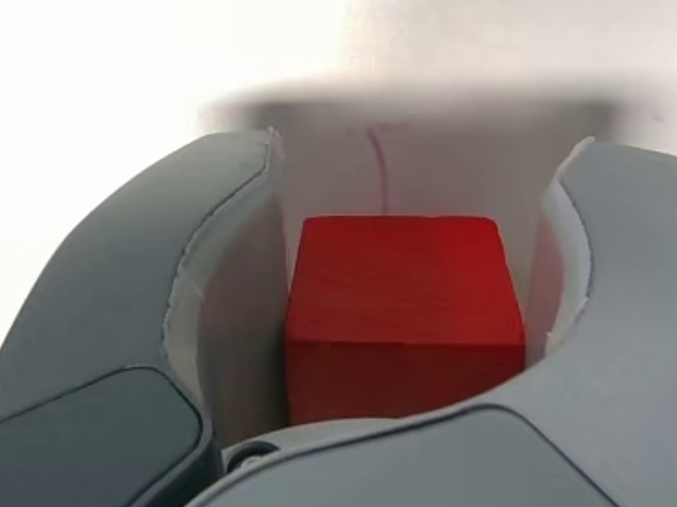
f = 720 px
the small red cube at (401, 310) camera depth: 5 in
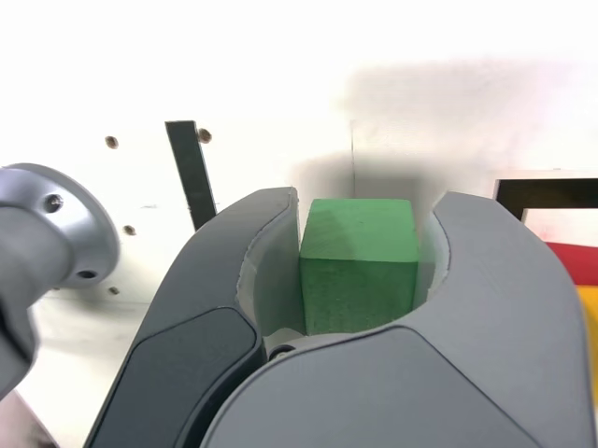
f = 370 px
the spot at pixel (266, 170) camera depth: 9 in
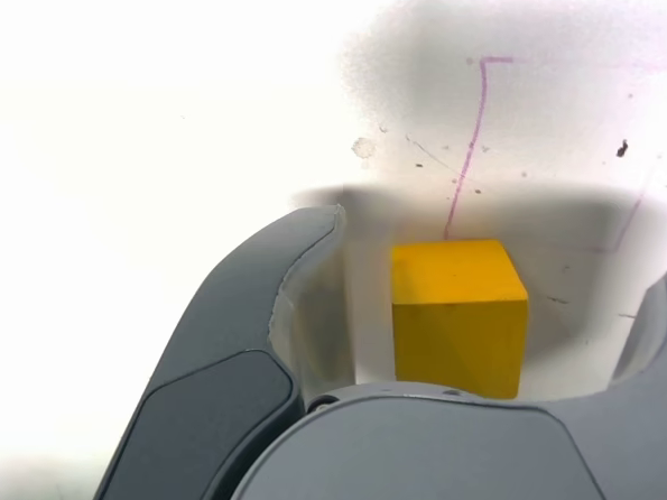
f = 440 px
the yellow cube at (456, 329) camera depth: 5 in
